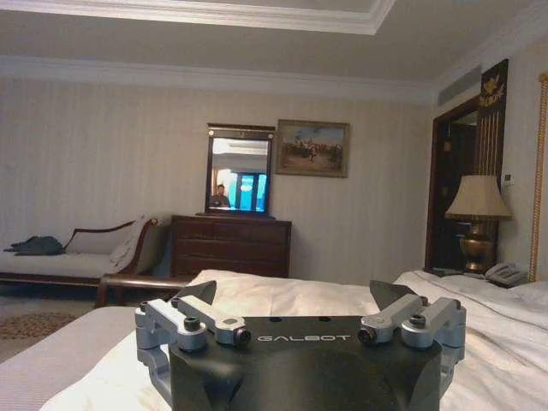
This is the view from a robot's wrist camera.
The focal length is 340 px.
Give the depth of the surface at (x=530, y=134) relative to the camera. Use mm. 2309
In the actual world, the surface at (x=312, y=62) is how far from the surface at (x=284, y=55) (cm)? 32.3
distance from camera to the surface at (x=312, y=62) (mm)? 3401
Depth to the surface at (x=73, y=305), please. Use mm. 3036
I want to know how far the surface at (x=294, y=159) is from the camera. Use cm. 373.4
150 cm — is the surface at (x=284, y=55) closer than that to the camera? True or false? false
